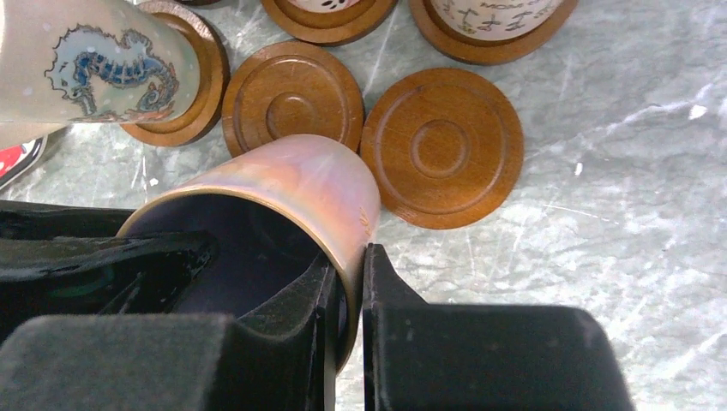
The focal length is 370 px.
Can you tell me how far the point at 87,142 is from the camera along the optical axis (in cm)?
32.1

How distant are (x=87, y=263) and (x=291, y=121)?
195mm

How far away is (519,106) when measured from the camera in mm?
249

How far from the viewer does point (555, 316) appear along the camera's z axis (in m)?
0.034

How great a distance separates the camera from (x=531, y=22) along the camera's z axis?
20.9 cm

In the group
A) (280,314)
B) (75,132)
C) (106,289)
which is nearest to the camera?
(280,314)

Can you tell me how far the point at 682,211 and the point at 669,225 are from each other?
0.038ft

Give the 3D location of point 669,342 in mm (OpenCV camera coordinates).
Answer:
(204, 95, 250)

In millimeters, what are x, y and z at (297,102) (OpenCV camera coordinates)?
(-53, -74, 272)

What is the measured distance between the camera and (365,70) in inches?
10.46

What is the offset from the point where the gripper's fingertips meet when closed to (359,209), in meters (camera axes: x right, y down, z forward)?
(0.001, -0.016, 0.007)

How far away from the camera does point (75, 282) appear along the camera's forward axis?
96 millimetres

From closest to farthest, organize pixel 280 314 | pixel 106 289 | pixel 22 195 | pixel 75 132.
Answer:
1. pixel 280 314
2. pixel 106 289
3. pixel 75 132
4. pixel 22 195

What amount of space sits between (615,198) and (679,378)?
0.436ft

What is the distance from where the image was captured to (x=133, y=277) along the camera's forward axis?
11.4 cm

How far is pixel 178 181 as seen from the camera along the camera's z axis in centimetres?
30.8

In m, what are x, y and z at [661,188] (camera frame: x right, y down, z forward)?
(0.189, -0.010, 0.239)

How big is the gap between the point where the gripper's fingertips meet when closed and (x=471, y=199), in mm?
130

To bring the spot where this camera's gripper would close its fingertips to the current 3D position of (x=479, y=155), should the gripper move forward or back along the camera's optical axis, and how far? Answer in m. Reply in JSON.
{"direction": "forward", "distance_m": 0.101}

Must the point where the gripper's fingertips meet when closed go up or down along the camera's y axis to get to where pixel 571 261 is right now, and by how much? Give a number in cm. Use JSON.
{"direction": "down", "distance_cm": 2.1}

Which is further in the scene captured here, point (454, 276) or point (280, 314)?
point (454, 276)

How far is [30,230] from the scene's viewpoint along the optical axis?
10.8 centimetres

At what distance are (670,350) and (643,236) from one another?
0.082 meters

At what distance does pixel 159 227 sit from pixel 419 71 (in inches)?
7.31

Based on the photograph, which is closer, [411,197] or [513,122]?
[513,122]

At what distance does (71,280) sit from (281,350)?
7.8cm

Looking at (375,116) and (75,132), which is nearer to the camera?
(375,116)
